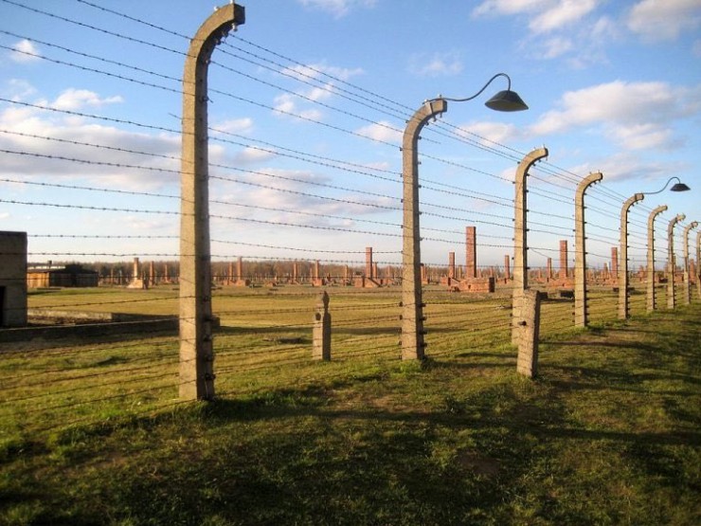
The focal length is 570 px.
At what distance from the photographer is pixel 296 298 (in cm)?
3650

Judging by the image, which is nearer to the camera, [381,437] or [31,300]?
[381,437]

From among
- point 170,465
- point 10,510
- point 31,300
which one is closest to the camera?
point 10,510

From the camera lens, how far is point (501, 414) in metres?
5.75

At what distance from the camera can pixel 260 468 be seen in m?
3.89

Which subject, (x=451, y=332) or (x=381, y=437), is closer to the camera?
(x=381, y=437)

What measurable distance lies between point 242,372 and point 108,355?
174 inches

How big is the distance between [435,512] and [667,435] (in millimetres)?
3174

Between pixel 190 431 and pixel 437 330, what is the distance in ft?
36.6

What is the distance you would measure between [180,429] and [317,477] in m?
1.23

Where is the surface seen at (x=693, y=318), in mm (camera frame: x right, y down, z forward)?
(9975, 1623, 16453)

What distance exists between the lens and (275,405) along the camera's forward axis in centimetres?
527

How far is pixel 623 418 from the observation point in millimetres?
5980

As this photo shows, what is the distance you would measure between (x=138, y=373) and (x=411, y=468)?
5900 mm

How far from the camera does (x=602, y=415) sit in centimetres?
603

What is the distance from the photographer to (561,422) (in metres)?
5.73

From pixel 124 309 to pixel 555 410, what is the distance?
68.9 feet

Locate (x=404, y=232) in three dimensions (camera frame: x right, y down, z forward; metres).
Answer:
(0.73, -0.41, 7.73)

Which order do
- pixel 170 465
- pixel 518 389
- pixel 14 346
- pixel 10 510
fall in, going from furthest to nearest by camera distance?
pixel 14 346, pixel 518 389, pixel 170 465, pixel 10 510

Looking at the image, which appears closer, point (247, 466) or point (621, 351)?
point (247, 466)

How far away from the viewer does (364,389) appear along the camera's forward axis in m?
6.07

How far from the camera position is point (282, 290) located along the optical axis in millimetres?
49562

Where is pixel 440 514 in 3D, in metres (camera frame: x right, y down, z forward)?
(0.59, 1.64, 3.69)
